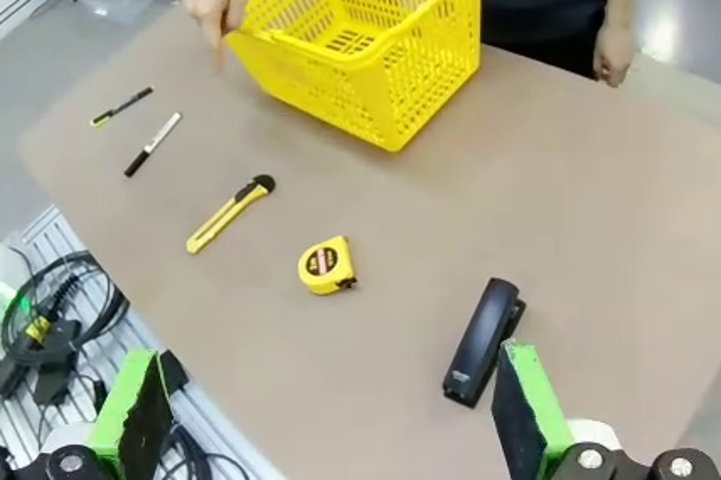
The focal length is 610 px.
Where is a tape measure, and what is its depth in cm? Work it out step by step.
Location: (327, 272)
Opposite edges: (300, 276), (351, 259)
Size in pixels = sqrt((351 - 300)**2 + (276 - 259)**2) = 54 px
True size ~ 5.9 cm
Distance from the camera = focal length * true size / size in pixels = 610 * 5.9 / 54 = 66.6 cm
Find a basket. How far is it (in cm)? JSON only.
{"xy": [383, 69], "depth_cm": 64.1}
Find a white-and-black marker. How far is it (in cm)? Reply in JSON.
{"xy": [170, 125], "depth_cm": 97.3}
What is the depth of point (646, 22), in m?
2.090
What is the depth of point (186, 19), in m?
1.209
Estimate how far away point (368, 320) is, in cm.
62.5
